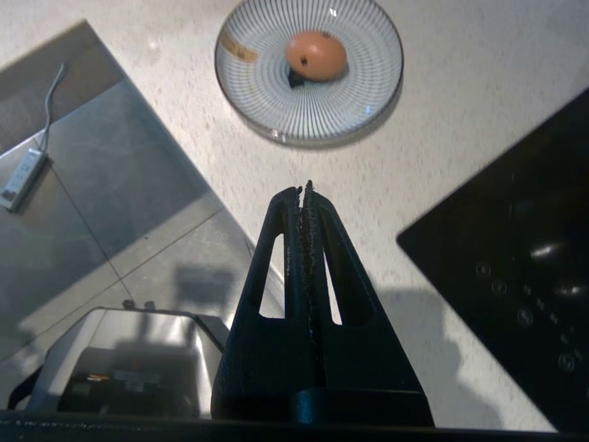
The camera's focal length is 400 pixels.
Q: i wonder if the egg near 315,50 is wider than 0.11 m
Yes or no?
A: no
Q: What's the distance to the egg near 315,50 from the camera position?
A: ~35.6 cm
